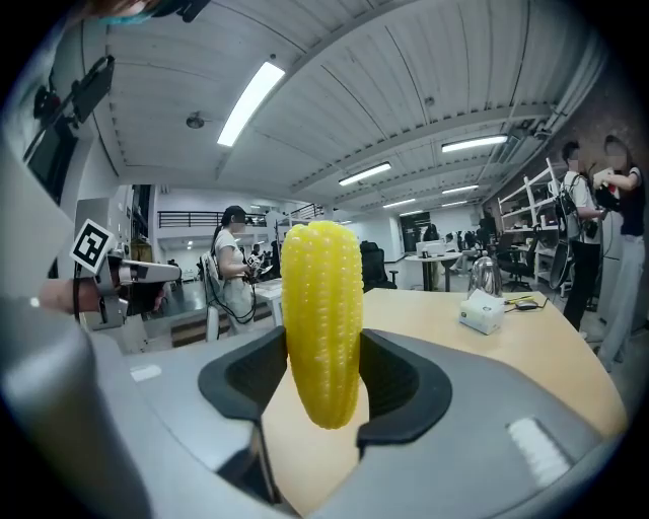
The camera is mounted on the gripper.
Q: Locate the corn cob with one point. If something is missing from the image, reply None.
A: <321, 324>
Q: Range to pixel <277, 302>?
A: About 1.19 meters from the camera.
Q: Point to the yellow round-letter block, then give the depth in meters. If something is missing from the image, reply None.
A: None
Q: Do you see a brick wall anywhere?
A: no
